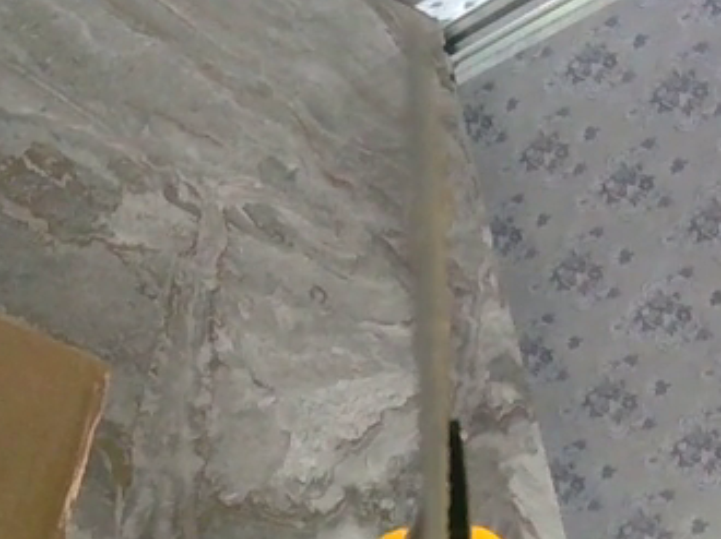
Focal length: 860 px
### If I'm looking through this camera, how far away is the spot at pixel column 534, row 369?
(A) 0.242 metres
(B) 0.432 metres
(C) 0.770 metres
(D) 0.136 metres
C

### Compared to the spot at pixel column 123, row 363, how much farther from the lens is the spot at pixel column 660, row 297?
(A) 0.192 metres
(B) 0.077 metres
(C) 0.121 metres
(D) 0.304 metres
D

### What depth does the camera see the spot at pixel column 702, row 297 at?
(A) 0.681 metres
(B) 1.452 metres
A

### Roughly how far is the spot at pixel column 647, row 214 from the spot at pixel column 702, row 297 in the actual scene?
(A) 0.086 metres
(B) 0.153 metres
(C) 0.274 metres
A

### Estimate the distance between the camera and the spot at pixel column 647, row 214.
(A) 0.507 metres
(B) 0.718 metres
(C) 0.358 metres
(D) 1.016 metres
B

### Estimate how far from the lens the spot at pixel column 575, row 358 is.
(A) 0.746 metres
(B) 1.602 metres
A

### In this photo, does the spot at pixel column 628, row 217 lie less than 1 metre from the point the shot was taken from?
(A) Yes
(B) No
A

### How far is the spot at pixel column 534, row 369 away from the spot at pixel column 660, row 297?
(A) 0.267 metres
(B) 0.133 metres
B

